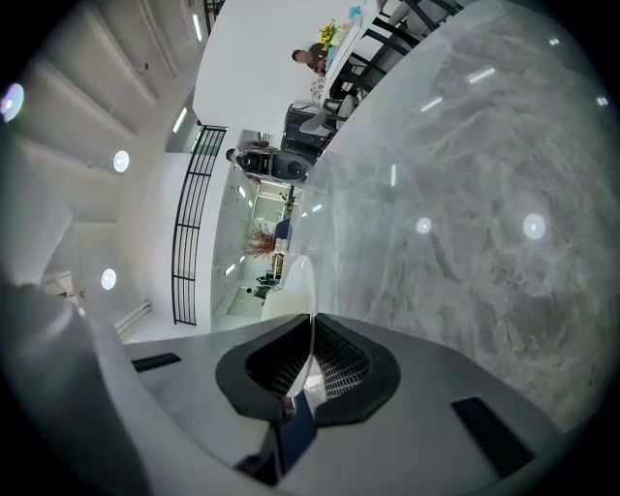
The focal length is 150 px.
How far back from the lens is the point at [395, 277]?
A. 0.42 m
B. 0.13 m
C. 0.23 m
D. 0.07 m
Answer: B. 0.13 m
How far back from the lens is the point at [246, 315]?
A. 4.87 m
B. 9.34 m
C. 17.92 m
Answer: A. 4.87 m
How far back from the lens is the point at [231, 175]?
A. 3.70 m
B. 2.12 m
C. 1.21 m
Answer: A. 3.70 m
